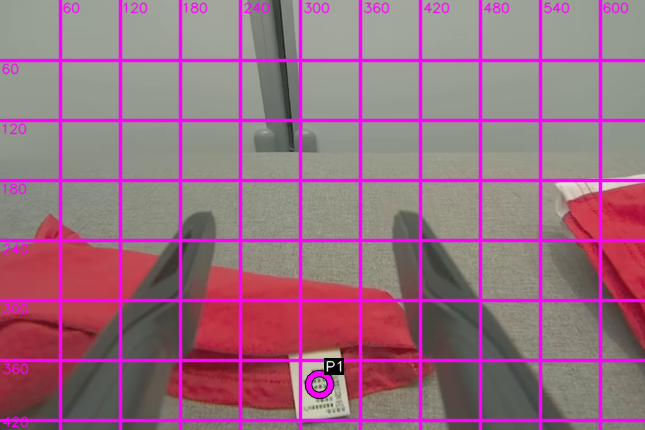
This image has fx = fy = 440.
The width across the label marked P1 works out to 2.6 centimeters.
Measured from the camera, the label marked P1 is 21.0 centimeters away.
